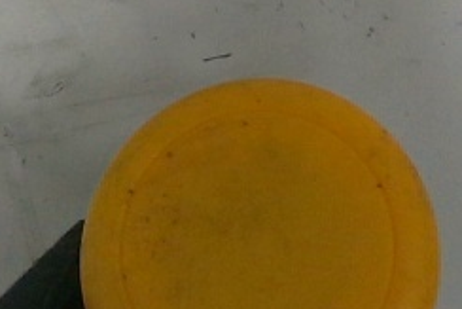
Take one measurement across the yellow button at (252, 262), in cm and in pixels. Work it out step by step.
Actual span ≈ 3.7 cm
Opposite edges: (82, 262), (438, 262)
Apparent span = 438 - 82 = 356 px
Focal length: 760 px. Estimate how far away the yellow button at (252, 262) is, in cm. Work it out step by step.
Distance from the camera = focal length × actual span / apparent span = 760 × 3.7 / 356 = 7.9 cm
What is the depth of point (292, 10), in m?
0.17
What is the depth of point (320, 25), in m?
0.17
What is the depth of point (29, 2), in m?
0.17
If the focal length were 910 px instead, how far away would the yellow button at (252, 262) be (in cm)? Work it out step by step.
Distance from the camera = focal length × actual span / apparent span = 910 × 3.7 / 356 = 9.5 cm
